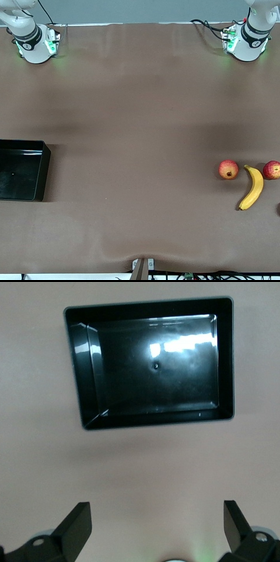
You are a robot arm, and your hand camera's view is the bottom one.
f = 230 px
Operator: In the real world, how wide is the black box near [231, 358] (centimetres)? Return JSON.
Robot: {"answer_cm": 33.4}
